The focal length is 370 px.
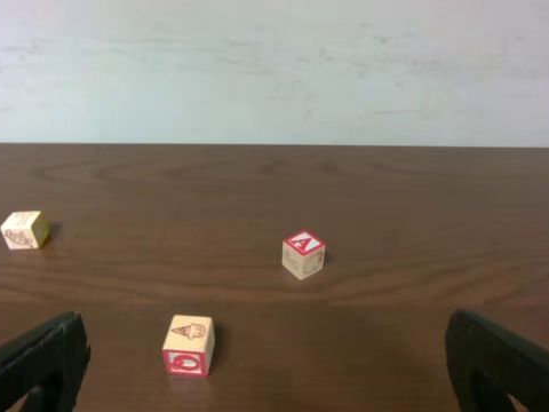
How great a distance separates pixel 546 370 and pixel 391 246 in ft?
1.138

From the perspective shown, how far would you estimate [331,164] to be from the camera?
0.567 m

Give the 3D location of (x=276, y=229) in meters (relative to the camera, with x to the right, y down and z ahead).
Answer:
(0.002, 0.026, 0.422)

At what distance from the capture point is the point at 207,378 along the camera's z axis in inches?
10.47

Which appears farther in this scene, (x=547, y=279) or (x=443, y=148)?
(x=443, y=148)

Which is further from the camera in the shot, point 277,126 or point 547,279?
point 277,126

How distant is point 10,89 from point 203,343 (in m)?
0.563

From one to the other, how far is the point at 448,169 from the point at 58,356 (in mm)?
578

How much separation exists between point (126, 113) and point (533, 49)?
64.3 cm

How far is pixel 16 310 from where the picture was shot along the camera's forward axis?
0.309m

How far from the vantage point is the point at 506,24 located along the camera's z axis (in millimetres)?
552

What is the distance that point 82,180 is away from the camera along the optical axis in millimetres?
501

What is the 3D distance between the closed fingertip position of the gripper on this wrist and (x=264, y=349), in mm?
209

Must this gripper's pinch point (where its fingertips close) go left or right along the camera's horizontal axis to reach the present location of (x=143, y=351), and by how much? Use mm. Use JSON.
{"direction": "left", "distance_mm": 97}

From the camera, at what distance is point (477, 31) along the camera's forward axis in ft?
1.821

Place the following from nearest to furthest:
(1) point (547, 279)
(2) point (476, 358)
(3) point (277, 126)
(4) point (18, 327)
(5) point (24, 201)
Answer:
(2) point (476, 358), (4) point (18, 327), (1) point (547, 279), (5) point (24, 201), (3) point (277, 126)

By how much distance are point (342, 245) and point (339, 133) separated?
28.5cm

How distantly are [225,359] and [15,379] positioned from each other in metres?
0.225

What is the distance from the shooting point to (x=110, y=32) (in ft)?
1.753

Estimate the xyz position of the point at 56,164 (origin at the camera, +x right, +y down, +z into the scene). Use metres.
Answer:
(-0.325, -0.062, 0.538)

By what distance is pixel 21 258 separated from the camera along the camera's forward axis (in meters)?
0.365

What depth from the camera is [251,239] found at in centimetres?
40.4

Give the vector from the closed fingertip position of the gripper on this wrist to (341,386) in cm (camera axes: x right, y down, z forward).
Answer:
(5.1, 9.4, 17.1)

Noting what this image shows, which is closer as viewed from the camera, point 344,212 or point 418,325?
point 418,325

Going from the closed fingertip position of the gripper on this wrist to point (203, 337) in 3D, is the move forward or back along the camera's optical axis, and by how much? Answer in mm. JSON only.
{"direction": "forward", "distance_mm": 163}

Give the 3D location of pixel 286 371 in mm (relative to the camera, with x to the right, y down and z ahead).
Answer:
(9, 122, 274)

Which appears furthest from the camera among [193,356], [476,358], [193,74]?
[193,74]
